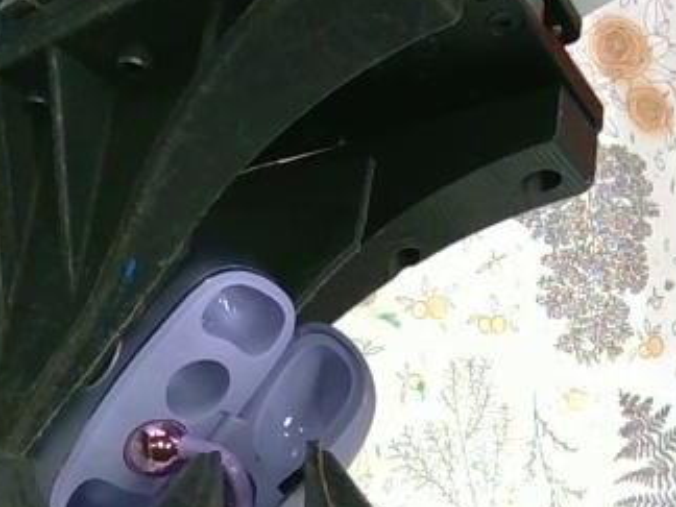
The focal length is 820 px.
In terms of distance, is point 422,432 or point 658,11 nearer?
point 422,432

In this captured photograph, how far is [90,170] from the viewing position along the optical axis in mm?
158

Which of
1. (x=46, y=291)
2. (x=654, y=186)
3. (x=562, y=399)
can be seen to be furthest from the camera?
(x=654, y=186)

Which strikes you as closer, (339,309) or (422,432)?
(339,309)

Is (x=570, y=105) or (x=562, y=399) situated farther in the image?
(x=562, y=399)

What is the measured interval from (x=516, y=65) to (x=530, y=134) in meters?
0.01

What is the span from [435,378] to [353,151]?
0.28m

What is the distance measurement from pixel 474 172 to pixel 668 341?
368 millimetres

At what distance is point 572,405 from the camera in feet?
1.51

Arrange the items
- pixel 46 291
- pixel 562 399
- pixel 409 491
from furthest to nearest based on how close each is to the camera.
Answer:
pixel 562 399
pixel 409 491
pixel 46 291

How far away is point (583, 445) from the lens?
45.7 cm

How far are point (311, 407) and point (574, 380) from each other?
0.34 m

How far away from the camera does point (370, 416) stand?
6.08 inches

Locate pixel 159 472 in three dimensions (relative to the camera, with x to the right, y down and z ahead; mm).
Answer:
(-34, 42, 151)

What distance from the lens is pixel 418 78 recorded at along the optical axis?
162mm

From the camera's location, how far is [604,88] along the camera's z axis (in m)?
0.51

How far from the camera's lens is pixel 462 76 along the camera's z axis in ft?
0.52

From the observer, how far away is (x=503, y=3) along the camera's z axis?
0.14 metres

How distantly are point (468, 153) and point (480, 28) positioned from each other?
25mm

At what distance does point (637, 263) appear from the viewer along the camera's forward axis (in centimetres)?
49.0

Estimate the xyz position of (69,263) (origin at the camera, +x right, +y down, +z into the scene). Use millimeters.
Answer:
(-51, 2, 152)

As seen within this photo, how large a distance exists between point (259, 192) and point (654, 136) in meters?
0.39

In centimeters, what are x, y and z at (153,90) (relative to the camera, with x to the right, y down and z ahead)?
(-3.5, -3.0, 15.8)
